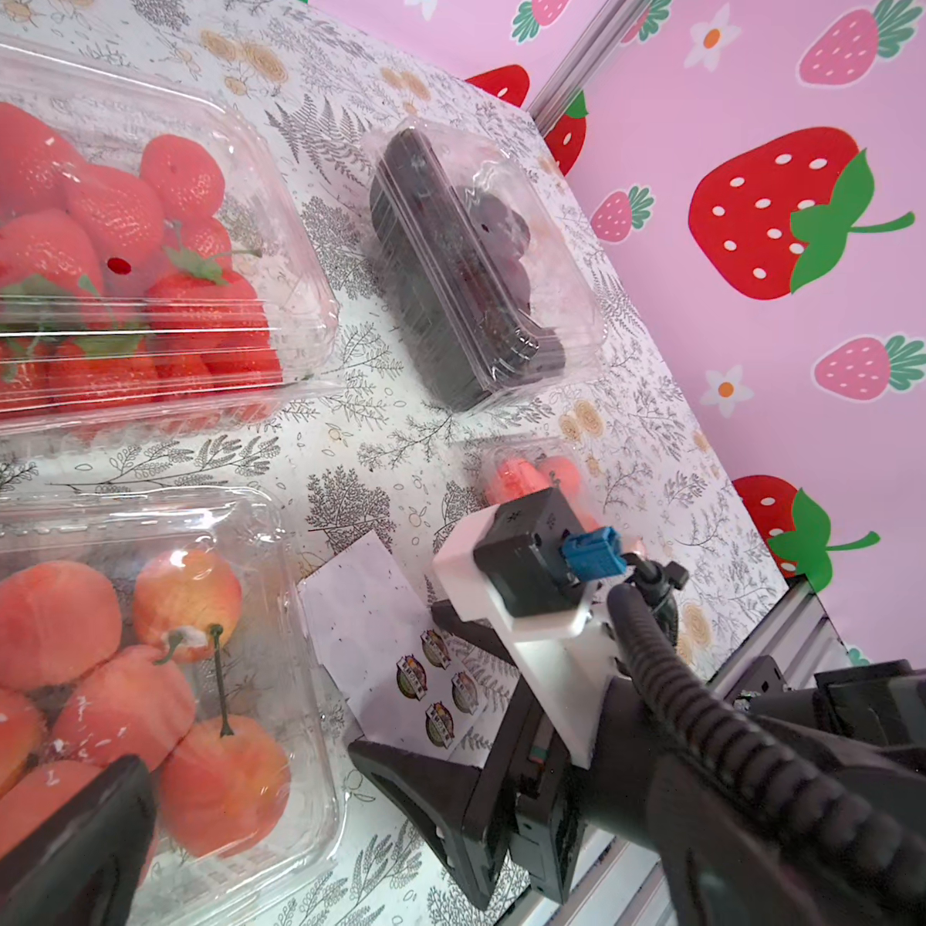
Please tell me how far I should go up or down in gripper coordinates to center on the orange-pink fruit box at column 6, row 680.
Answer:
Move the gripper 4 centimetres down.
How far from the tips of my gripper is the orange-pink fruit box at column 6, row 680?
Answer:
Close to 14 centimetres.
